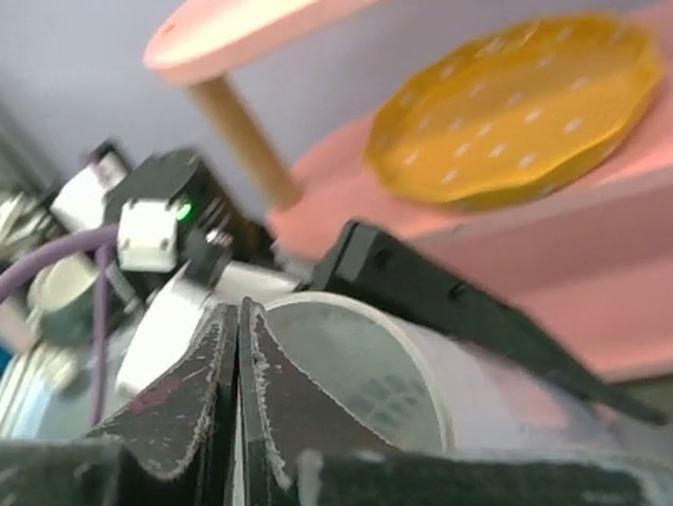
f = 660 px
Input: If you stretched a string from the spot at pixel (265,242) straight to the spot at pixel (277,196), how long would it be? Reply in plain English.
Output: Just about 18.8 cm.
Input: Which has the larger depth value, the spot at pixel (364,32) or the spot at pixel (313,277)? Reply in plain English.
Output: The spot at pixel (364,32) is the farther one.
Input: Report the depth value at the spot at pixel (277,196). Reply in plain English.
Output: Maybe 51.1 cm.
